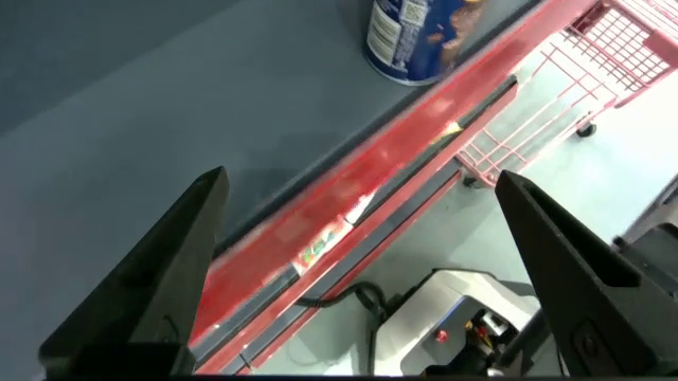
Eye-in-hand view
### Judge whether point <393, 159> lies more than 40 centimetres away from the camera.
[A] No
[B] Yes
A

### Which of these is closer to the viewer: point <438, 250> or point <655, 253>?
[A] point <655, 253>
[B] point <438, 250>
A

### Nearer to camera: point <442, 321>, or point <120, 300>?
[A] point <120, 300>
[B] point <442, 321>
A

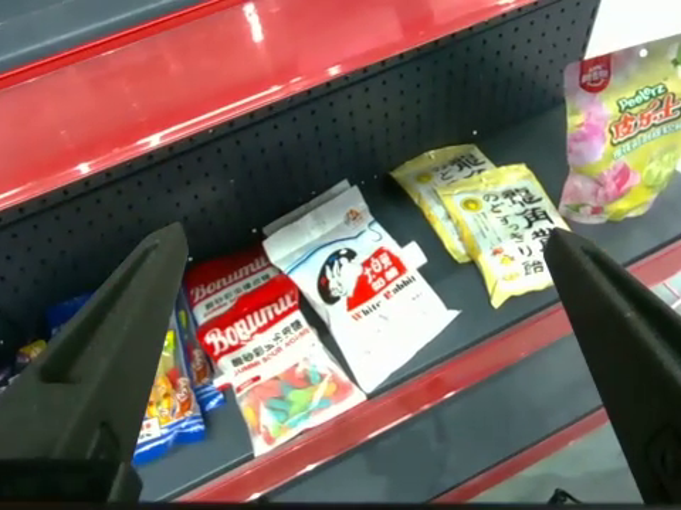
### Judge whether point <392, 234> lies more than 90 centimetres away from the camera.
[A] No
[B] Yes
A

### Which of these is closer to the viewer: point <519, 166> or point <287, 346>?
[A] point <519, 166>
[B] point <287, 346>
B

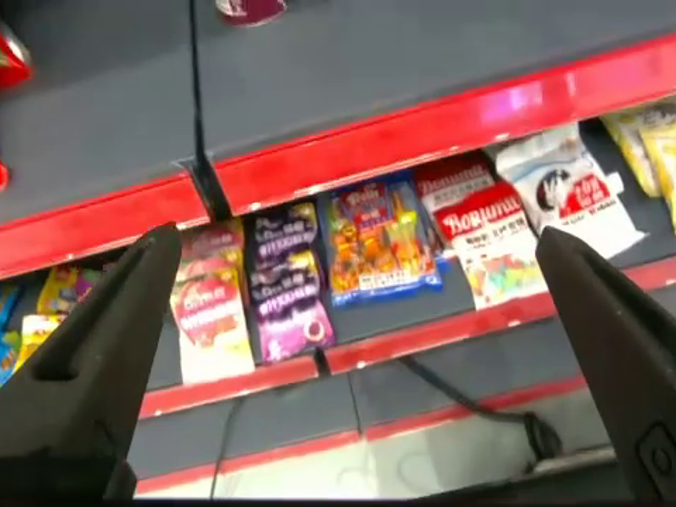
### Judge whether point <427, 417> lies more than 50 centimetres away from the camera.
[A] No
[B] Yes
B

### Which of these is closer to the viewer: point <455, 464> or point <49, 97>?
[A] point <455, 464>
[B] point <49, 97>
B

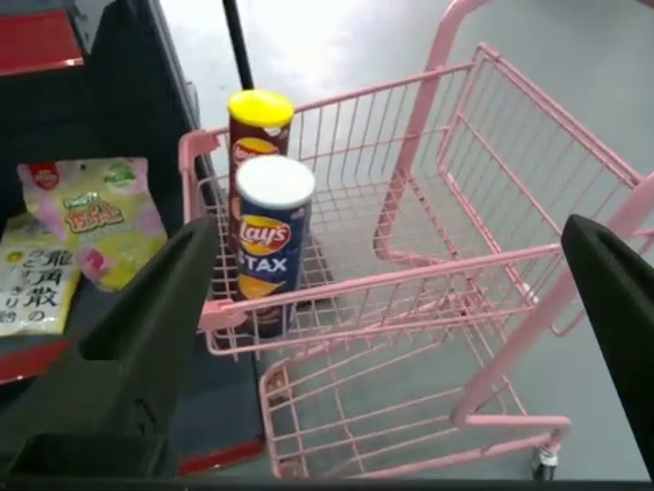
### Judge whether point <25, 345> lies more than 100 centimetres away from the camera.
[A] No
[B] Yes
A

### Which of these is closer to the viewer: point <247, 449> or point <589, 56>?
[A] point <589, 56>
[B] point <247, 449>
B

